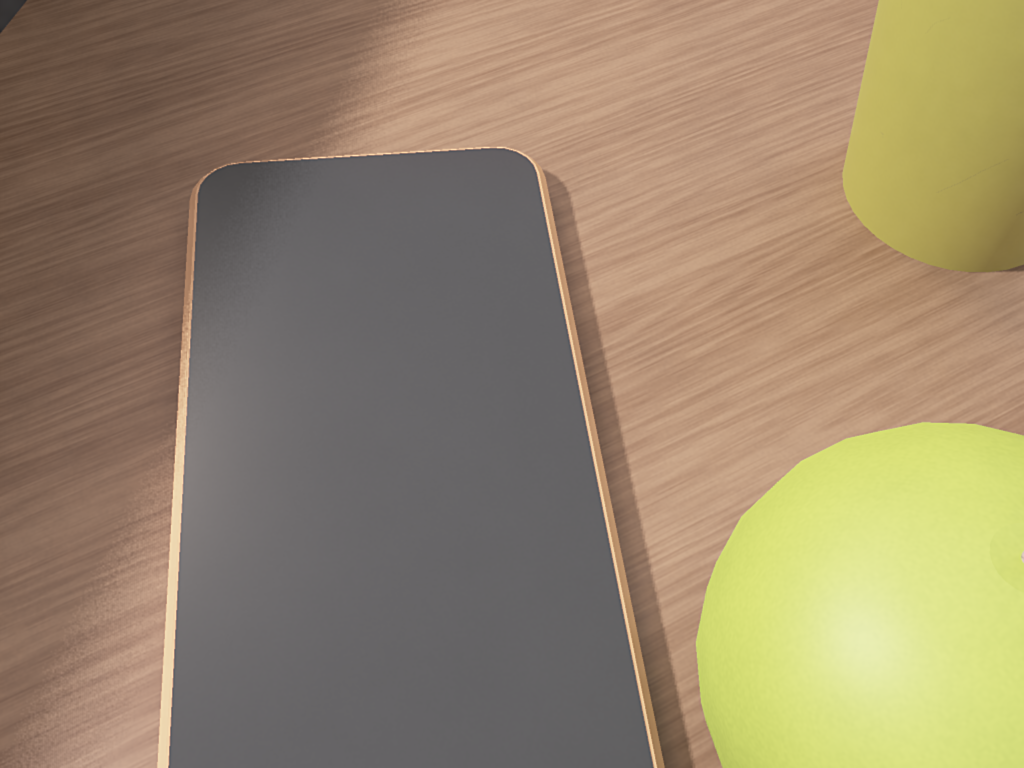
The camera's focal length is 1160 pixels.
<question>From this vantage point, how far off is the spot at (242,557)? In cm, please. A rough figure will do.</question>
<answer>20</answer>
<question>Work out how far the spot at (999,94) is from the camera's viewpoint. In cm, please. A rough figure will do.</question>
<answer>21</answer>
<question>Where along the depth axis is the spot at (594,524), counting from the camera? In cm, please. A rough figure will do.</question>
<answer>20</answer>
